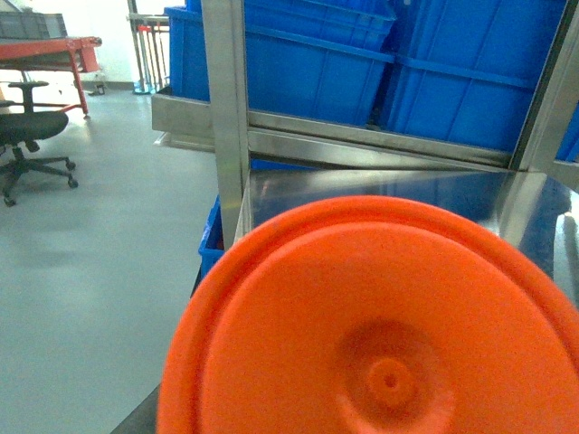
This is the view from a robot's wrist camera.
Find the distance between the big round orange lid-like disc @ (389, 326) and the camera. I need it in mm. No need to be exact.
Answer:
88 mm
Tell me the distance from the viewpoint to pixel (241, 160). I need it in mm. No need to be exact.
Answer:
722 mm
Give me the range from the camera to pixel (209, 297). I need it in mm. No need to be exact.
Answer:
83 mm
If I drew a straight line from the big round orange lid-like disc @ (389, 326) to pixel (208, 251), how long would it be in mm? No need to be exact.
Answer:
899 mm
